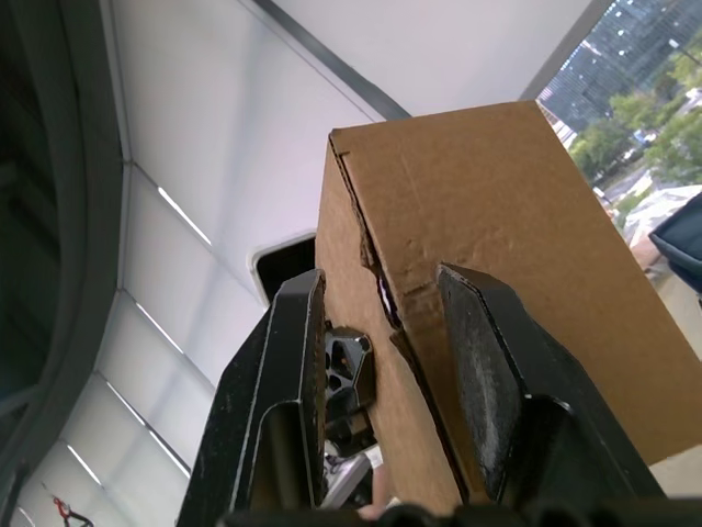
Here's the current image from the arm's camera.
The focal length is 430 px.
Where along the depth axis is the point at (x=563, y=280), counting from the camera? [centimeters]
10.8 cm.
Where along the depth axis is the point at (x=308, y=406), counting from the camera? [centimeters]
6.2 cm.
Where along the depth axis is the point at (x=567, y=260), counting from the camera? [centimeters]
11.0 cm.
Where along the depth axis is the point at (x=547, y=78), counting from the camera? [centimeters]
86.2 cm.
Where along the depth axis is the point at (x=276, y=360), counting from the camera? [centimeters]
6.7 cm.
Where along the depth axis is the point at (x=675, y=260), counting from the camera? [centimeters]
50.2 cm.
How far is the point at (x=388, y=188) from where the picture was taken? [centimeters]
11.1 cm.
